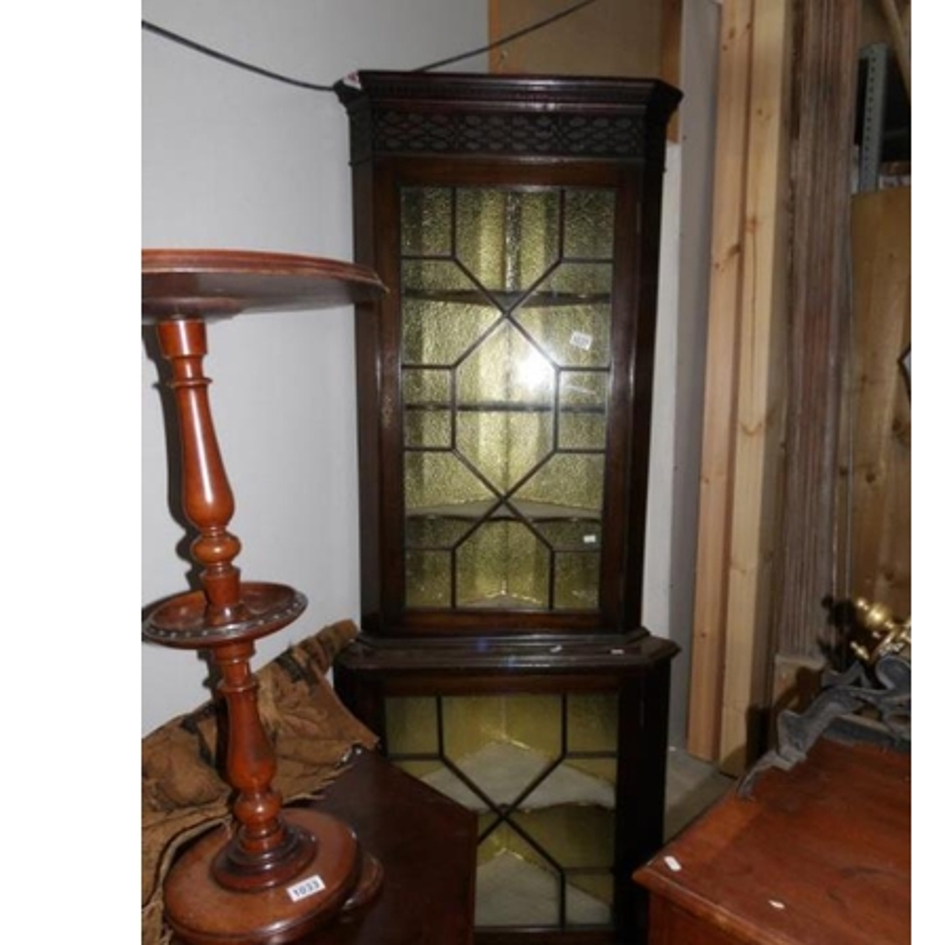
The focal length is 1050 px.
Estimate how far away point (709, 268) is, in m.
2.778
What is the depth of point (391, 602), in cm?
219.9
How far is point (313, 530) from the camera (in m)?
2.254
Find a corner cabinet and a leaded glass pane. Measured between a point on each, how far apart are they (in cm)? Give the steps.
Corner cabinet: at (513, 484), depth ≈ 221.2 cm
Leaded glass pane: at (507, 395), depth ≈ 217.5 cm
Difference across the image ≈ 18.2 cm
Depth difference = 221.2 - 217.5 = 3.7 cm
Distance = sqrt(difference across the image^2 + depth difference^2) = sqrt(18.2^2 + 3.7^2) = 18.6 cm
